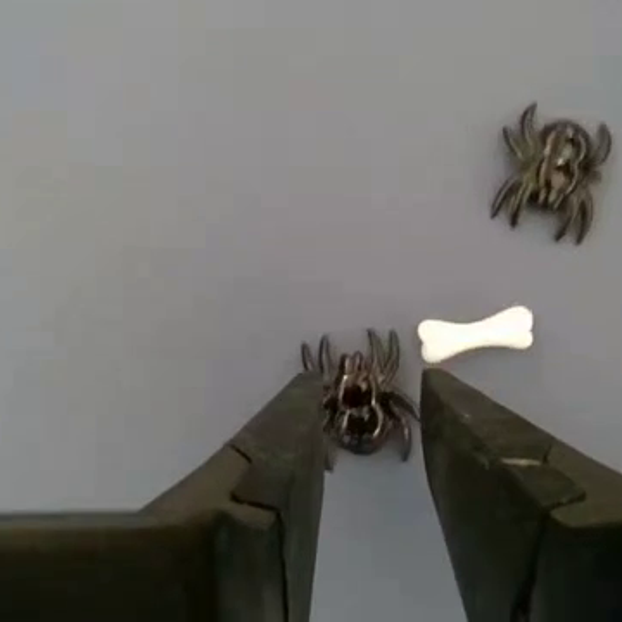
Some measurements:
Question: Would a gripper entering from the right border of the photo reach the white bone sooner than one entering from the left border?
Answer: yes

Question: A list of the two items meant to run from left to right was accidentally written right to left. Which item heads that mistaken list, the black spider or the white bone?
Answer: the white bone

